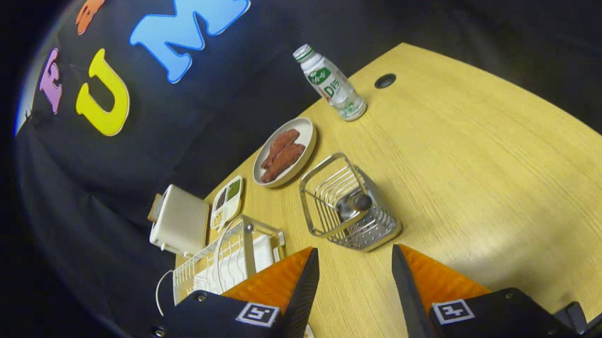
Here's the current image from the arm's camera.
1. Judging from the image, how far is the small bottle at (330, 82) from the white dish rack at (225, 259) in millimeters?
493 mm.
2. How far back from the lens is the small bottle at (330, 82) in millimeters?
396 mm.
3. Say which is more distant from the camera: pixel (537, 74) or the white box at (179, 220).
The white box at (179, 220).
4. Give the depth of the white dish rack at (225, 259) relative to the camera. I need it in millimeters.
492 mm.
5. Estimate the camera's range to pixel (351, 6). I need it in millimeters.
477 mm.
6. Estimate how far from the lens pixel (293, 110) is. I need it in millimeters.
699 mm.
